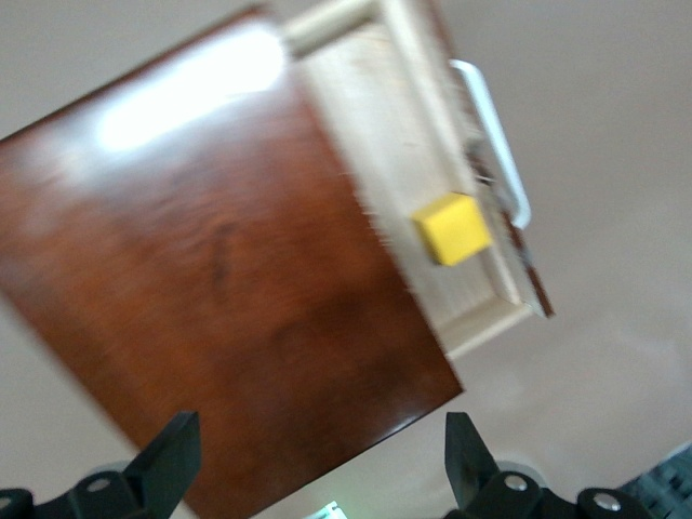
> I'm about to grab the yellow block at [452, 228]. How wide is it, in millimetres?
Approximately 60 millimetres.
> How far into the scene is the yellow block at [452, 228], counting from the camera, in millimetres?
That's 385 millimetres.
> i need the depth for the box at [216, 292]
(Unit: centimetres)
Roughly 31.0 centimetres from the viewpoint.
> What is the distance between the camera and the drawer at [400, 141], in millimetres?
390 millimetres or so.
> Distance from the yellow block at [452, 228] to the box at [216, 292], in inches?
I get 8.4 inches.
